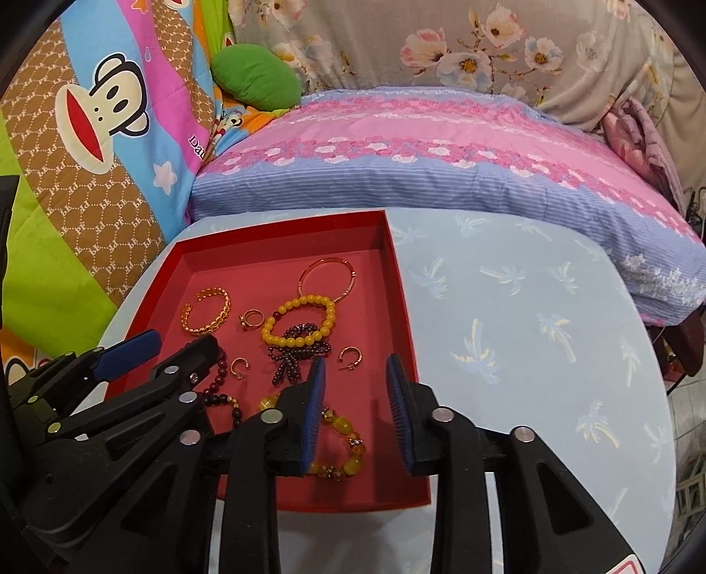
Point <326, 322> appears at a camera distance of 21.4cm.
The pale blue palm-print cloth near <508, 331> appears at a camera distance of 20.6cm.
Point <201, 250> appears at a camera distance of 27.6cm.
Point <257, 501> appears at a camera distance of 4.5cm.
